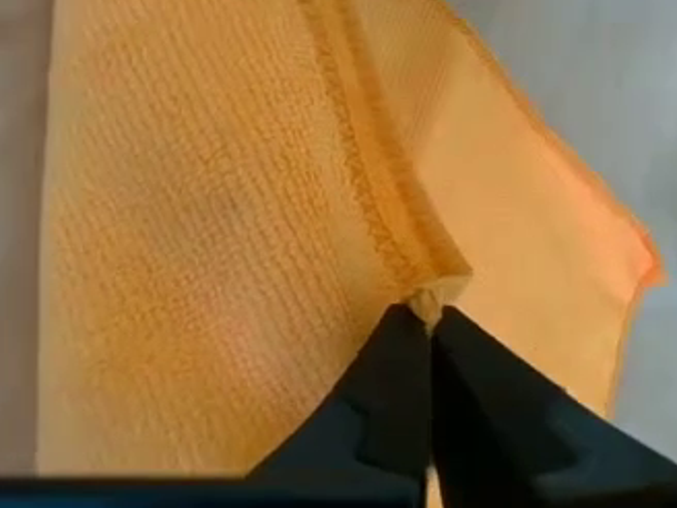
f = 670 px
Give an estimate of the distance between the point at (151, 246) and the point at (405, 374). [centimeters] Number only. 7.7
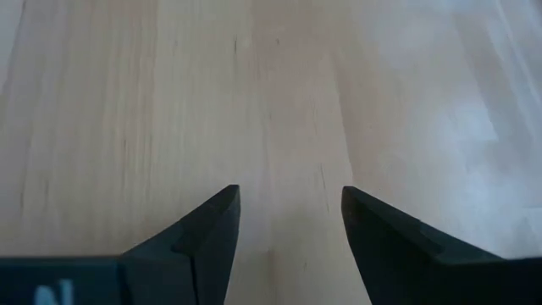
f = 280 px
Give an estimate of the distance between the point at (402, 185) and the point at (152, 124). [centimeters] Number only. 12.9
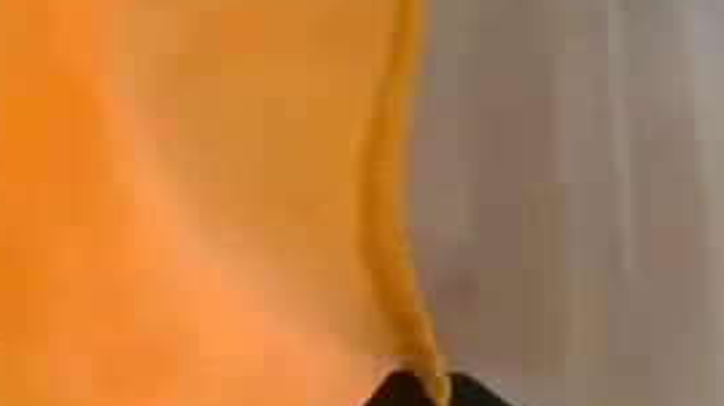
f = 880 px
Give an estimate of the distance between the point at (512, 25) and the point at (475, 165). [centimeters] Number only. 8.5
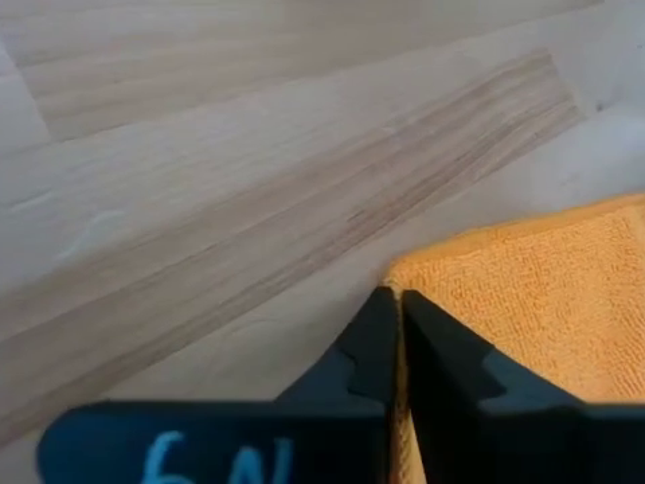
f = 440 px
Give an estimate of the distance between the point at (42, 425) and the point at (491, 334). [centimeters] Number only. 10.4
